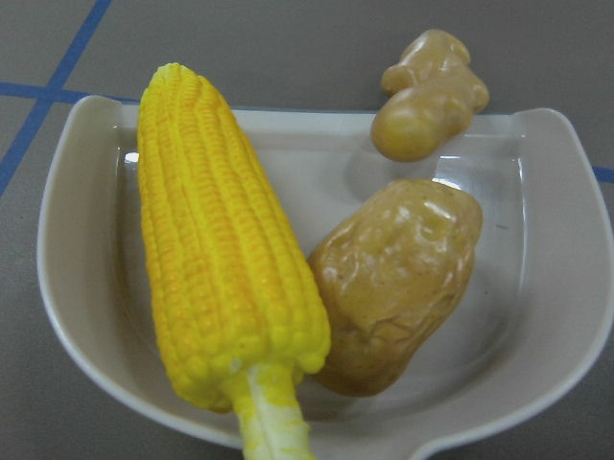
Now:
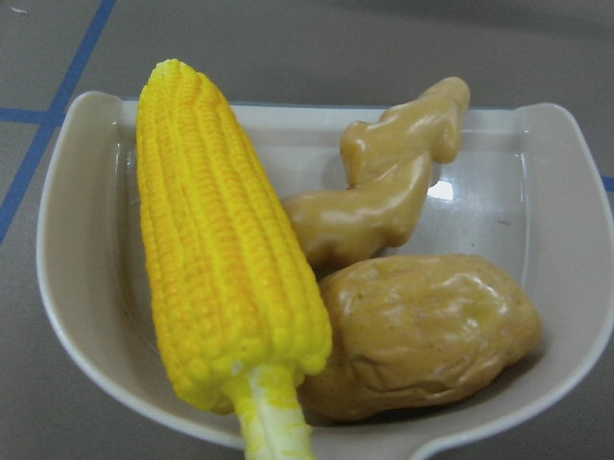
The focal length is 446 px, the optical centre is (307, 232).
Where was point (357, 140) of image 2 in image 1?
moved
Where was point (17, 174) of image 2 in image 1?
[10, 148]
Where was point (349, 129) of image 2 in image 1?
moved
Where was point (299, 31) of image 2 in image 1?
[308, 17]
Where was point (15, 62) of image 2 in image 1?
[14, 38]
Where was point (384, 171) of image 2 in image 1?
moved
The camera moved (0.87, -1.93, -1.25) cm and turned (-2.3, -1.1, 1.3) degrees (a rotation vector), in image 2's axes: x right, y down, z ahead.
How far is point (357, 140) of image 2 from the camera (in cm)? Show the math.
In image 1: it moved, so can't triangulate
Depth ≈ 21.3 cm
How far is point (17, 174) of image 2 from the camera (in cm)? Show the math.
In image 1: (10, 148)
Lens distortion: small
Without the rotation = (10, 148) rotated by (2.3, 1.1, -1.3) degrees = (18, 137)
Parallax in y = 137 − 174 = -37 px
Pixels from centre = 137 − 232 = -95 px
Depth = (focal length × move down − pixels from centre × move ahead) / parallax = (446 × (-1.93) − (-95) × (-1.25)) / (-37) = (-860.78 − 118.75) / (-37) = -979.53 / (-37) = 26.5 cm
